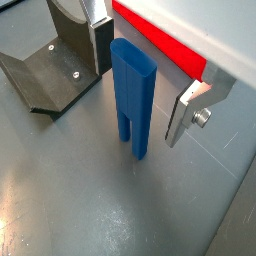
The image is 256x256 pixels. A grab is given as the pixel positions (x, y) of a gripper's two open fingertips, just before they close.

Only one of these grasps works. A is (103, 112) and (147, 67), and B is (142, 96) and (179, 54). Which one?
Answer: A

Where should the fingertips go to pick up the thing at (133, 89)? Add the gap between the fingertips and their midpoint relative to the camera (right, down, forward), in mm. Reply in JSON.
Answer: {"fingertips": [[103, 73], [166, 117]], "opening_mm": 68, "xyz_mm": [6, -24, 139]}

